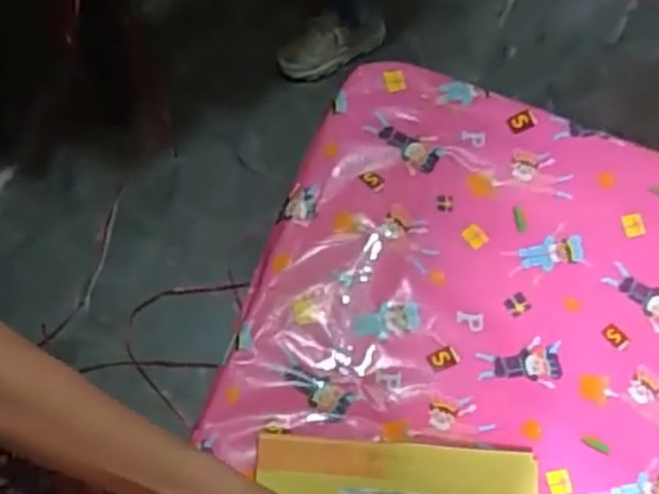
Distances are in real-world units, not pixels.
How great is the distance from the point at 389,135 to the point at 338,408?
260mm

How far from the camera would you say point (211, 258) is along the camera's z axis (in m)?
1.654

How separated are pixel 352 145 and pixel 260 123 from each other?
95.2cm

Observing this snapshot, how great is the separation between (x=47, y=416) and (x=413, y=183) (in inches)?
16.89

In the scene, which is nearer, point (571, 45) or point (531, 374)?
point (531, 374)

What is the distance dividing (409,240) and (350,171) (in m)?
0.083

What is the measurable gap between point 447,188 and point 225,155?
100.5 cm

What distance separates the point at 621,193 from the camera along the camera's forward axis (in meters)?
0.740

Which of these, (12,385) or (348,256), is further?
(348,256)

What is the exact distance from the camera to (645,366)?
0.689m

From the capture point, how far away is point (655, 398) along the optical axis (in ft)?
2.230

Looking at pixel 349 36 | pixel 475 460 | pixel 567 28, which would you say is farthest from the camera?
pixel 567 28

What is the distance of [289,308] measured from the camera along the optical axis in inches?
26.30

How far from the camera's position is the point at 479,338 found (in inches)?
26.78

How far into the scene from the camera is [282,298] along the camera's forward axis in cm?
67.1

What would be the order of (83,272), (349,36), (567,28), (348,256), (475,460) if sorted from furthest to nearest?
(567,28), (349,36), (83,272), (348,256), (475,460)

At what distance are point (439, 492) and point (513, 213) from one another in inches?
10.36

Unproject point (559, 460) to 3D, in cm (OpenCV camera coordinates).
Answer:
(19.3, 18.1, 65.2)

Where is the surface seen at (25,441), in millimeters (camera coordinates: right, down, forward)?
(-163, 104, 390)

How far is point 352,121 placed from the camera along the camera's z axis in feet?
2.426

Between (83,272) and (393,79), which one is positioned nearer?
(393,79)

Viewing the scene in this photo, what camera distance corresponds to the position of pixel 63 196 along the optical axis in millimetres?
1481

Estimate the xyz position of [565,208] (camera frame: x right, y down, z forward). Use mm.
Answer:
(211, -32, 731)
